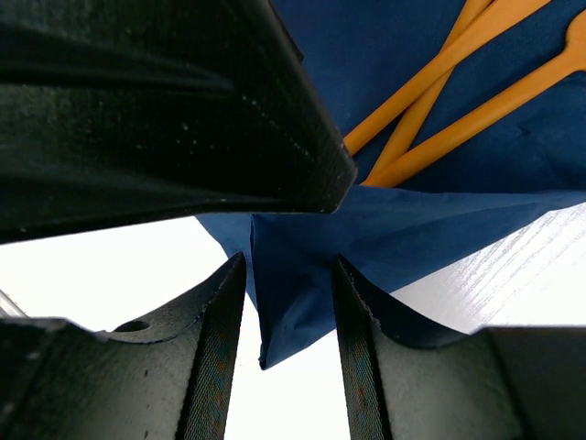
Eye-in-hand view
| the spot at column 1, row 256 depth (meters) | 0.268 |
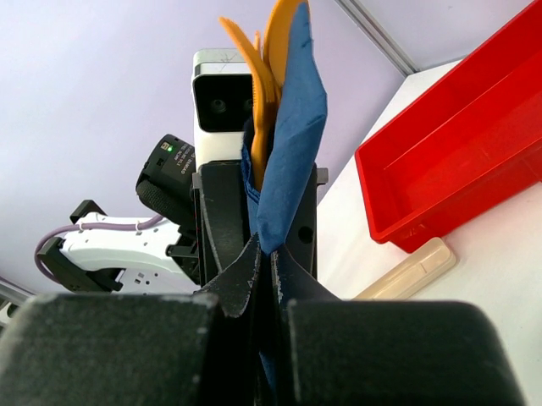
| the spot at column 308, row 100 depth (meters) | 0.113 |
